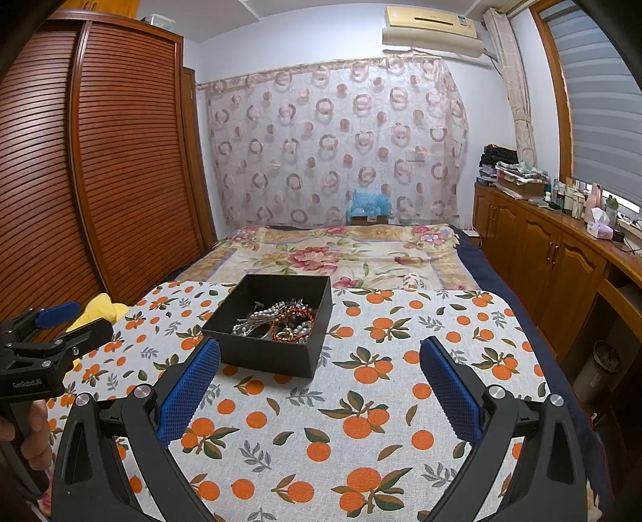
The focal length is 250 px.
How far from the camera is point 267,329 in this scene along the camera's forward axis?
326 millimetres

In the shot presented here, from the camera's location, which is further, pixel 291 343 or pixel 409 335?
pixel 409 335

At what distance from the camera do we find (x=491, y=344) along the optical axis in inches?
9.89

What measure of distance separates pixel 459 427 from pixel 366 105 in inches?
86.04

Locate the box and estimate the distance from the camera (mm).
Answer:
(264, 353), 246 mm

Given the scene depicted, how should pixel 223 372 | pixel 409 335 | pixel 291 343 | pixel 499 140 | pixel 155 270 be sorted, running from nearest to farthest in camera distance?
pixel 291 343 < pixel 223 372 < pixel 409 335 < pixel 155 270 < pixel 499 140

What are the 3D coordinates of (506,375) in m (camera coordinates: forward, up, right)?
(0.205, -0.120, 0.214)

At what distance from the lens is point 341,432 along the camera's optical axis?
0.633ft

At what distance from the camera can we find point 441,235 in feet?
4.219

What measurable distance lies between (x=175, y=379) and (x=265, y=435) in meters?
0.169

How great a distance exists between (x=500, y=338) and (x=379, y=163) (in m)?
1.957

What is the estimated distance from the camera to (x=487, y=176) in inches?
63.94

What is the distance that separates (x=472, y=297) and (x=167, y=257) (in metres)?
1.269

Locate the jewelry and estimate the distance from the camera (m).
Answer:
(280, 321), 0.309 m

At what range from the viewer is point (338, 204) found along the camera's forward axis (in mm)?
2134

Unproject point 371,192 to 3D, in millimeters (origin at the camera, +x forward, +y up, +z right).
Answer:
(2042, 679, 448)

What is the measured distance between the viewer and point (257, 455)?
0.174 metres

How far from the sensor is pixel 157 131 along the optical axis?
2.935 ft

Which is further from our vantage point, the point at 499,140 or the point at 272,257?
the point at 499,140
